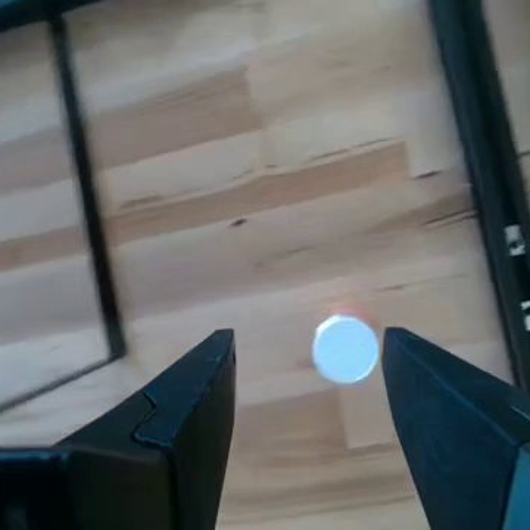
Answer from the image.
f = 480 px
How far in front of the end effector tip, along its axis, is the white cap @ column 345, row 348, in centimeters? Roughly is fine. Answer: Roughly 7 centimeters.
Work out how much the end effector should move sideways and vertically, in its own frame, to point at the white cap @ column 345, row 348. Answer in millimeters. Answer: 20 millimeters to the right, then 44 millimeters down.
